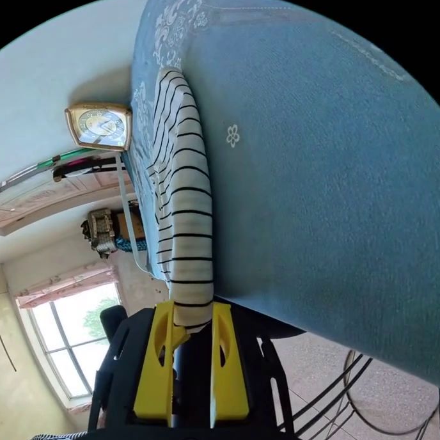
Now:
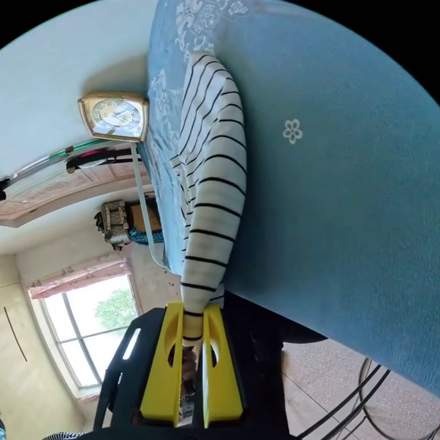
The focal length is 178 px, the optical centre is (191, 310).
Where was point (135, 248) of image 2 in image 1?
[121, 256]
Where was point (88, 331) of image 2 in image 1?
[77, 340]
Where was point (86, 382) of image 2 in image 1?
[76, 392]
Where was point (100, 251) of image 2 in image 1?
[86, 260]
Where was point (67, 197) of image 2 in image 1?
[56, 208]
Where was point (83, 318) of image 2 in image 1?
[71, 328]
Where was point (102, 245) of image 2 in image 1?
[89, 253]
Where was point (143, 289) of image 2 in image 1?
[131, 297]
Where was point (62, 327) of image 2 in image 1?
[50, 336]
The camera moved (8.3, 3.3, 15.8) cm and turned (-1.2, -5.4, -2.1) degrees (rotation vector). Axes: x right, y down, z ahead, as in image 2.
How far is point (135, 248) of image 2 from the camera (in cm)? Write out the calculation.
In image 1: (121, 256)
Lens distortion: too large to triangulate
Depth by eye ≈ 396.3 cm
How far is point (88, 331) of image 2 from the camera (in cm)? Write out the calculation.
In image 1: (77, 340)
Lens distortion: too large to triangulate
Depth by eye ≈ 447.6 cm
